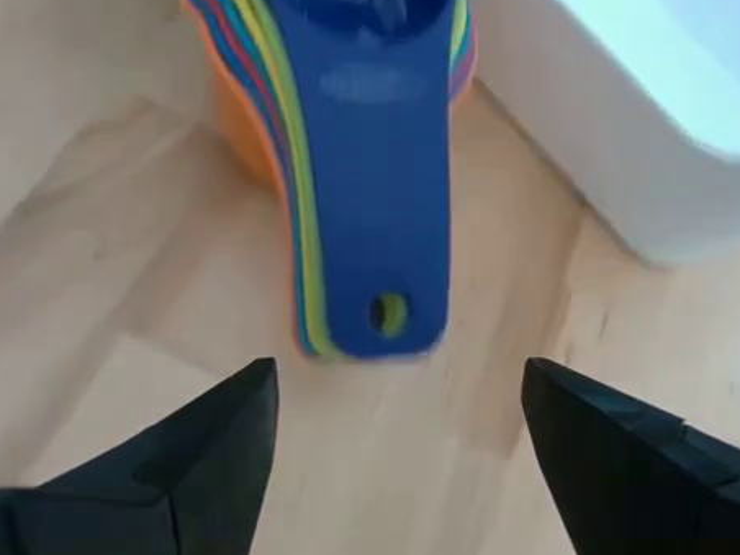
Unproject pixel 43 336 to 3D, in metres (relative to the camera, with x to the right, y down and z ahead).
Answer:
(-0.100, 0.018, 0.158)

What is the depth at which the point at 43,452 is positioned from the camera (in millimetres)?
147

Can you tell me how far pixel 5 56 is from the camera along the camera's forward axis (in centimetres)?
18.7

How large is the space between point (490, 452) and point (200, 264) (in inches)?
4.65

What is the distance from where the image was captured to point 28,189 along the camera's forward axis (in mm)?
173

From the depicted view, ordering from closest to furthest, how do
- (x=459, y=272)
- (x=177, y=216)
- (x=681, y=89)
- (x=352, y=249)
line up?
(x=352, y=249)
(x=177, y=216)
(x=459, y=272)
(x=681, y=89)

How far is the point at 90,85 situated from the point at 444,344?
0.160 meters

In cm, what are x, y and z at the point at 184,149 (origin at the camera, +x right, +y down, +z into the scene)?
(-6.8, -4.7, 19.2)

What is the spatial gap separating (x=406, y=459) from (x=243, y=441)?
10.4 cm

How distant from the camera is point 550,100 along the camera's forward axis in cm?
20.7

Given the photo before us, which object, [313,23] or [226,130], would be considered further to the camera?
[226,130]

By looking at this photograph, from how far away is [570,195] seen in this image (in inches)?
9.05

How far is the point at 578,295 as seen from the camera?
0.213 metres

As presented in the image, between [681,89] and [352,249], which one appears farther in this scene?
[681,89]

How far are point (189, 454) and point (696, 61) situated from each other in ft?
1.009

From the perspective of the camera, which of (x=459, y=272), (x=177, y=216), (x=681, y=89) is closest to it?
(x=177, y=216)

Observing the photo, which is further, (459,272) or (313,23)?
(459,272)

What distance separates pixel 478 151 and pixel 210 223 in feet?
0.379

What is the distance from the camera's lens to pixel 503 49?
21.1cm

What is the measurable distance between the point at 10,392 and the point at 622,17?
31.0 centimetres

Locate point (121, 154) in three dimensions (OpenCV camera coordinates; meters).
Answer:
(-0.088, -0.043, 0.186)

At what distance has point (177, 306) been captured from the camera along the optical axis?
17.2 cm

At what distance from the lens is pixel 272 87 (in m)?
0.128
